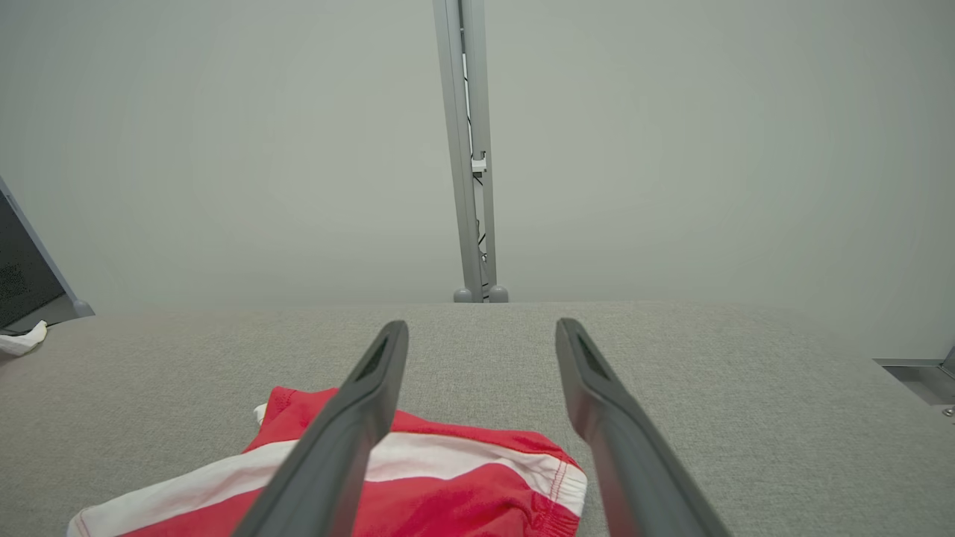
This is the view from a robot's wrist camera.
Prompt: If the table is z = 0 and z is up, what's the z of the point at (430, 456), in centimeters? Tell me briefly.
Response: It's 4.4 centimetres up.

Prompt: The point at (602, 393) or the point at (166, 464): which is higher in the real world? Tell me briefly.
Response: It's the point at (602, 393).

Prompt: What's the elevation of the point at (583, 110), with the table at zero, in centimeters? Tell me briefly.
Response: It's 20.3 centimetres up.

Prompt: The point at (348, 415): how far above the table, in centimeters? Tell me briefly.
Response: Its height is 16.0 centimetres.

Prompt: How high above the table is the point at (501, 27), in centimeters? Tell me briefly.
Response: It's 32.0 centimetres up.

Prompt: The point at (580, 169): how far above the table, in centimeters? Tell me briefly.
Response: It's 11.0 centimetres up.

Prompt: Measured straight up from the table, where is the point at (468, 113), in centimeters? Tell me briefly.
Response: It's 20.4 centimetres up.

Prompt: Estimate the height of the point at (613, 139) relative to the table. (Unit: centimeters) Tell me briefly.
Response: Its height is 15.7 centimetres.

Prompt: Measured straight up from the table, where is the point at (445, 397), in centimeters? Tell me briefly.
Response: Its height is 0.0 centimetres.

